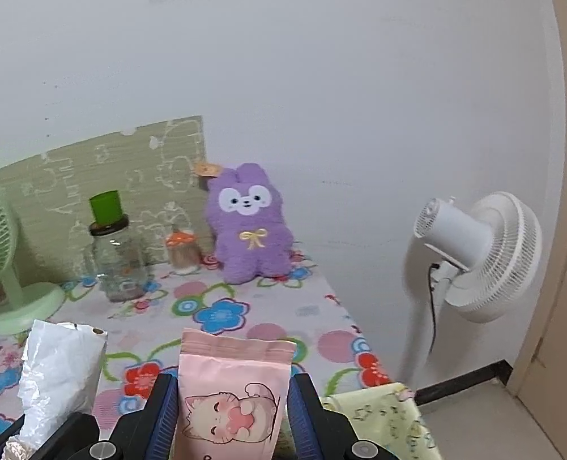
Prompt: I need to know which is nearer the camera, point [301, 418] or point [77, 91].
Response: point [301, 418]

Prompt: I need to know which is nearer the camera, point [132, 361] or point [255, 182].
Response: point [132, 361]

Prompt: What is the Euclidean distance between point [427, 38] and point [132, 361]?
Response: 0.857 m

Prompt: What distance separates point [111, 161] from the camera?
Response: 0.606 m

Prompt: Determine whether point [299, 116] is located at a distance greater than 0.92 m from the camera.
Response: nope

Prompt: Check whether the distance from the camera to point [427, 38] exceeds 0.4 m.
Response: yep

